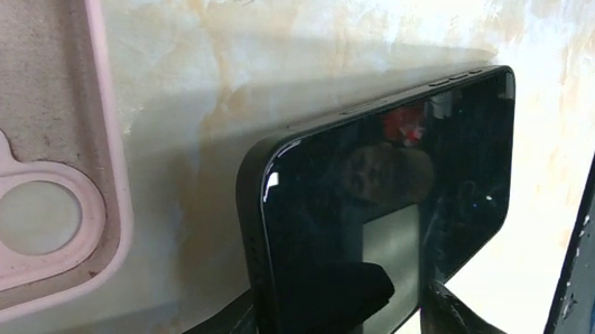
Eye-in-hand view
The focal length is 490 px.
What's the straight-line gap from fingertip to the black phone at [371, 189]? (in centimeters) 3.4 centimeters, roughly.
